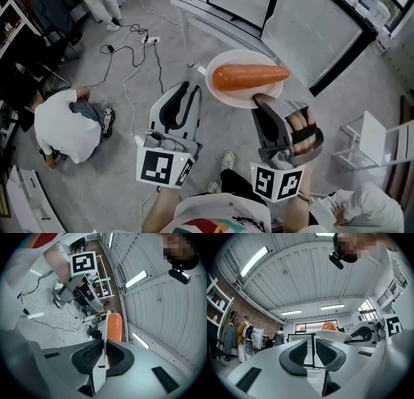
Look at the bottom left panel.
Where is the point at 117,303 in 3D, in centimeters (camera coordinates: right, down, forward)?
(92.6, -86.5, 320.3)

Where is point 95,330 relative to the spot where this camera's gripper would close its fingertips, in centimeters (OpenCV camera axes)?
(-50.5, 83.5, 282.5)

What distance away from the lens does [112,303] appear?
3.19 meters

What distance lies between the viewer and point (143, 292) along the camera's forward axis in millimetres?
1492

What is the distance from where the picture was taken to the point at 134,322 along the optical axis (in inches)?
104.45

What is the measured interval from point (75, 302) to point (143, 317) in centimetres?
329.5

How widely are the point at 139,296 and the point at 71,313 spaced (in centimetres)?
290.3

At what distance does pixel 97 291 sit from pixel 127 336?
12.135ft

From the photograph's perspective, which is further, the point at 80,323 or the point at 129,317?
the point at 129,317

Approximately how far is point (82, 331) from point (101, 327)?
3.014 feet

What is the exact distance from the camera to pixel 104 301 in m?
3.10

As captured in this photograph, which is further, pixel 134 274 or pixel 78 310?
pixel 78 310

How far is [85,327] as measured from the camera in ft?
8.86

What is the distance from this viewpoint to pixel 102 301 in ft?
10.13

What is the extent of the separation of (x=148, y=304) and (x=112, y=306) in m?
2.09

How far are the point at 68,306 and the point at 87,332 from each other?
72.24 inches

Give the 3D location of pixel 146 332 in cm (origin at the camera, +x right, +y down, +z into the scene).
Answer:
(190.8, 74.5, 171.7)

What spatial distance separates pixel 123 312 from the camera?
3001 mm

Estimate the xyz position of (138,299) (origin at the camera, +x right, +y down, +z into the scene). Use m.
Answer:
(1.590, -0.741, 1.944)

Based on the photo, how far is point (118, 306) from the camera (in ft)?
10.67

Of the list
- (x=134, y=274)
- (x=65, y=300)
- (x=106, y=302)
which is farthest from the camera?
(x=106, y=302)

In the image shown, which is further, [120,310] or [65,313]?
[120,310]

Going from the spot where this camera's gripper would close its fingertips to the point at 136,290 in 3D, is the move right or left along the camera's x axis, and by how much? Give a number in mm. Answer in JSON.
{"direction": "right", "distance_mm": 1376}

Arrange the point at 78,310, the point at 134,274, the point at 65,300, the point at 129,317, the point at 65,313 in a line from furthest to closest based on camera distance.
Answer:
1. the point at 129,317
2. the point at 78,310
3. the point at 134,274
4. the point at 65,313
5. the point at 65,300

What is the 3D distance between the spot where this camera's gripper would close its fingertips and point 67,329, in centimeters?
164.4

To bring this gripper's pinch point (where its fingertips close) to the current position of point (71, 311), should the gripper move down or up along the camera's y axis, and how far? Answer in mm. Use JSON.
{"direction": "up", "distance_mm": 233}

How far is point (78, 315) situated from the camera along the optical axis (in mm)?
2243
